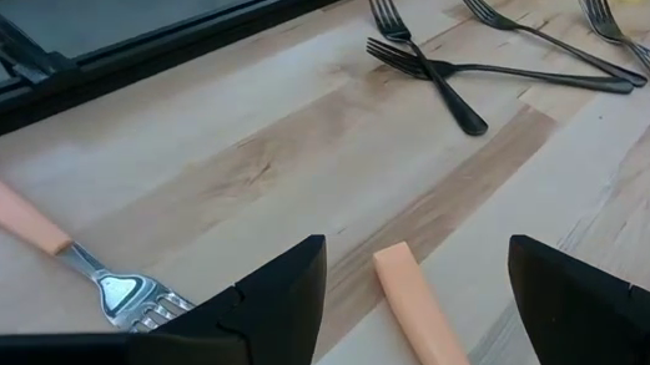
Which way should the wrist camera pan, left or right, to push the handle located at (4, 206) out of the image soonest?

right

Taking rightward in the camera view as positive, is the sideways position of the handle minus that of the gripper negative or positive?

negative

